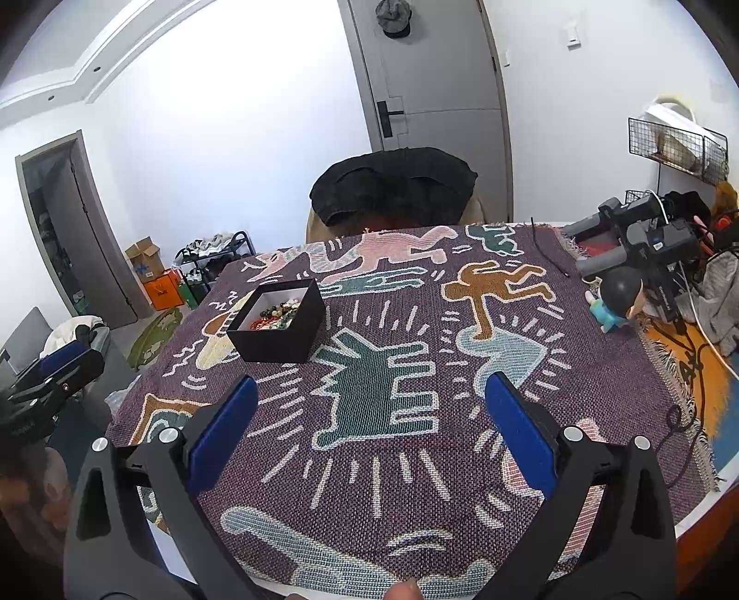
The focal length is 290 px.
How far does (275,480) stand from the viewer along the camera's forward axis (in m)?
0.23

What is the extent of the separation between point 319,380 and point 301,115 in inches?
68.02

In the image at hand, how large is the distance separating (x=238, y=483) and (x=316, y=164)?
5.904 ft

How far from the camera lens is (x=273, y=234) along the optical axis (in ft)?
6.48

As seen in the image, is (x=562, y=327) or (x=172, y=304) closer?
(x=562, y=327)

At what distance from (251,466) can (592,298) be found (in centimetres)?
48.8

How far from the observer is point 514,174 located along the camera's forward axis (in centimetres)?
154.5

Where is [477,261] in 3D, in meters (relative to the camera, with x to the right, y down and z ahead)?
(0.194, -0.062, 0.483)

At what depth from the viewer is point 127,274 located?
200.1cm

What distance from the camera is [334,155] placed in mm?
1637

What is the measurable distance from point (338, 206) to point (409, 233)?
255 mm

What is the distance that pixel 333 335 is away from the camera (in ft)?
1.30

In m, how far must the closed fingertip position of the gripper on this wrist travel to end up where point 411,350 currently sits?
0.22

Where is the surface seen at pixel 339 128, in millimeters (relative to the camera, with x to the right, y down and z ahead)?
(-190, -1033, 1533)

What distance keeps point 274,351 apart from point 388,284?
8.67 inches

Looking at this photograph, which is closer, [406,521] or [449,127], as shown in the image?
[406,521]

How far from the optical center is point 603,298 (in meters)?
0.27

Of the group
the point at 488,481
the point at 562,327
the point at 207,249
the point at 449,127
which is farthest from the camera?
the point at 207,249

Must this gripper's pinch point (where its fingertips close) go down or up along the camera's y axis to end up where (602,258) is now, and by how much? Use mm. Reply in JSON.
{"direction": "up", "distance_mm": 94}

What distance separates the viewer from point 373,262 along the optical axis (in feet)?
1.82

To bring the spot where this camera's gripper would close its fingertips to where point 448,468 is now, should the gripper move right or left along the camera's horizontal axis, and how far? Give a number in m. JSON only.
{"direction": "right", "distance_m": 0.069}

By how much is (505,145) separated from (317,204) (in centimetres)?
144.3

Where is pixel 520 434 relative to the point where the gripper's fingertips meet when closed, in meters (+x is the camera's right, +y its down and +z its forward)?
(0.050, 0.011, -0.051)

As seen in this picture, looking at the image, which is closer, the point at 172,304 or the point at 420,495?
the point at 420,495

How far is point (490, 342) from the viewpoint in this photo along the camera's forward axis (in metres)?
0.32

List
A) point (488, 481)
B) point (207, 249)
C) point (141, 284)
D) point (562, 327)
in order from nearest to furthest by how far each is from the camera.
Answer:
point (488, 481) < point (562, 327) < point (207, 249) < point (141, 284)

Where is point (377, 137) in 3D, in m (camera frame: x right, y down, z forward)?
(0.047, -0.970, 1.555)
